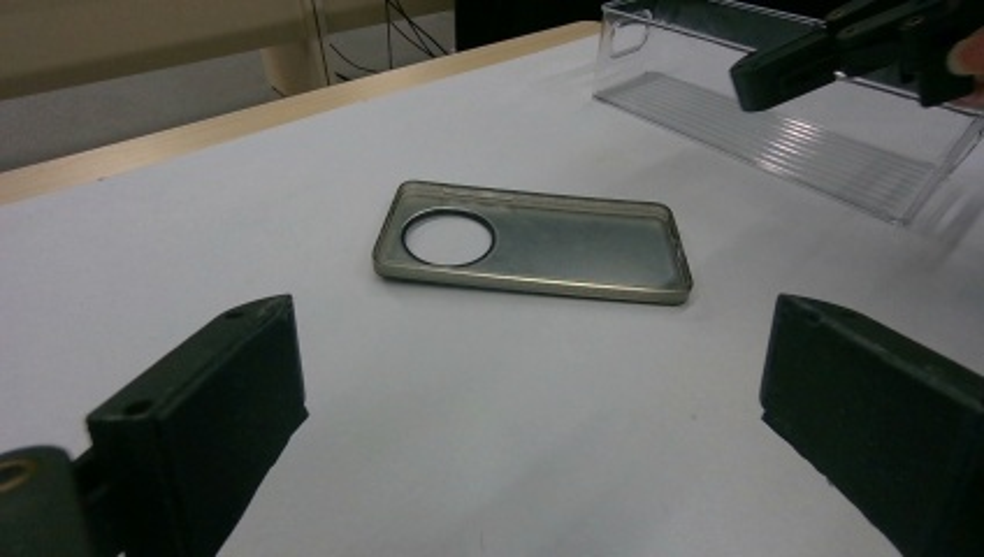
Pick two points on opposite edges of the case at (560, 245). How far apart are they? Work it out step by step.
True size ≈ 17.3 cm
Edges: (381, 228), (686, 257)
Apparent size = √((686 - 381)² + (257 - 228)²) = 306 px
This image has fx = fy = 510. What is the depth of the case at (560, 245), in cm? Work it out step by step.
Distance = focal length · true size / apparent size = 510 · 17.3 / 306 = 28.8 cm
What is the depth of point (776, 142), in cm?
36.0
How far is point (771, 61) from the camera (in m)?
0.234
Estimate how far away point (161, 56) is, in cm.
136.7
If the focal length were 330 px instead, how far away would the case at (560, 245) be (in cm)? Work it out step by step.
Distance = focal length · true size / apparent size = 330 · 17.3 / 306 = 18.7 cm
